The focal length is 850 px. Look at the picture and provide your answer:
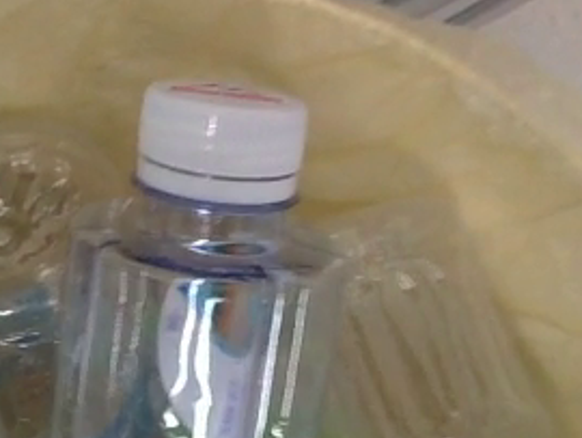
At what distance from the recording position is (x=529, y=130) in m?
0.193

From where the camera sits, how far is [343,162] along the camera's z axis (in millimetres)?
224

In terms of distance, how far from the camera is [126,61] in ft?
0.658

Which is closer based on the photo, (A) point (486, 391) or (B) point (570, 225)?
(B) point (570, 225)

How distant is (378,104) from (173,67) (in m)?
0.050

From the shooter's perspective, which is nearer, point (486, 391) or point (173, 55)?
point (173, 55)

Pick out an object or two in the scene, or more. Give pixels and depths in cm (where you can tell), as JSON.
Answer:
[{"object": "clear bottle", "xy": [197, 346]}, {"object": "bin", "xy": [520, 162], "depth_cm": 20.0}]

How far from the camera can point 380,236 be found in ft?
0.765

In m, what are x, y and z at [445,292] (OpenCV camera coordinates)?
(0.041, 0.019, 0.232)

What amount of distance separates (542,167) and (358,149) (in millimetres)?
45

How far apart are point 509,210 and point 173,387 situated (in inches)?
3.73

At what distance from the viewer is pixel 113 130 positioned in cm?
22.9

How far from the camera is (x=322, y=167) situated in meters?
0.227

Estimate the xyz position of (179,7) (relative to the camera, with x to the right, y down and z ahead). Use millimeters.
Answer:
(-24, -46, 182)

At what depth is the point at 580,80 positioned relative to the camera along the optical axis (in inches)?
22.58

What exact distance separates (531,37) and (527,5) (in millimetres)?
25

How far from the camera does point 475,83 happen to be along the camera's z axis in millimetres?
189
